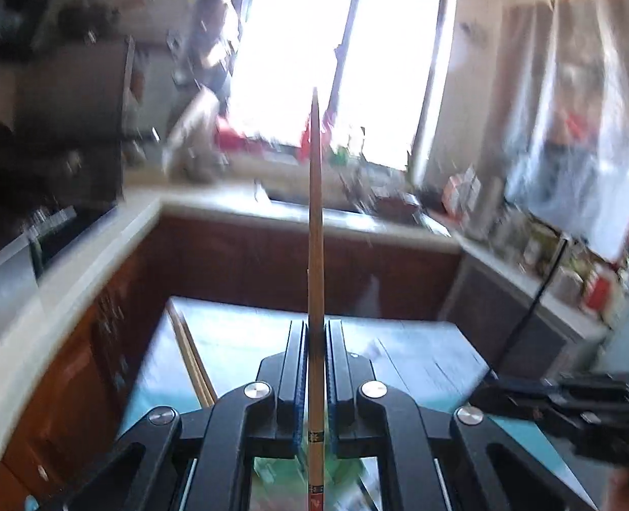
**Question:** Determine whether point [361, 425] or point [405, 244] is closer to the camera.
**Answer:** point [361, 425]

**Question:** Now find how far point [405, 244] is from point [161, 9]. In centimetres, please. A rough figure will do. Leave out the unit.
**Answer:** 133

**Question:** Let me know the depth of point [403, 187]. In centimetres, please. A rough figure will do. Leave out the unit.
**Answer:** 177

**Question:** which one closer to camera, point [161, 9] or point [302, 94]?
**Answer:** point [161, 9]

**Question:** how far away is point [209, 450] from the camera in this shot
In centimetres, please. A rough figure will do. Leave out the unit.
**Answer:** 6

**Question:** Camera distance of point [428, 184]? In centimetres, please. A rough figure will do. Leave out the unit.
**Answer:** 178

**Question:** Please determine how far apart point [428, 184] and point [361, 425] are. In centimetres, please. A rough figure will do. Leave out the unit.
**Answer:** 190

